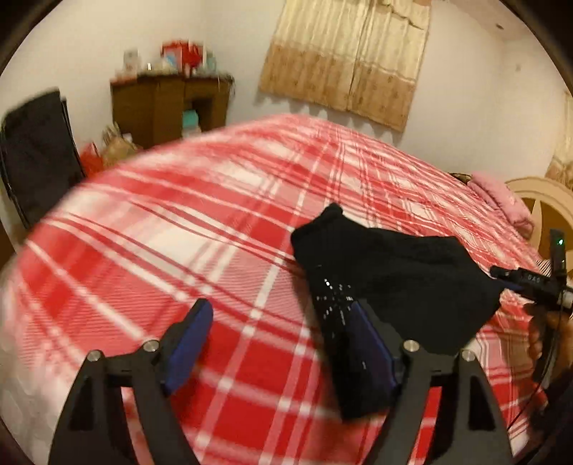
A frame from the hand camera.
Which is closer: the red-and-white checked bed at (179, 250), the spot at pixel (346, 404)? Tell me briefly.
Should be the spot at pixel (346, 404).
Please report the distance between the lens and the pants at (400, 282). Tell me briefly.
Roughly 0.169 metres from the viewpoint.
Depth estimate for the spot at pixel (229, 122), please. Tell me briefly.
Looks like 2.153 metres.
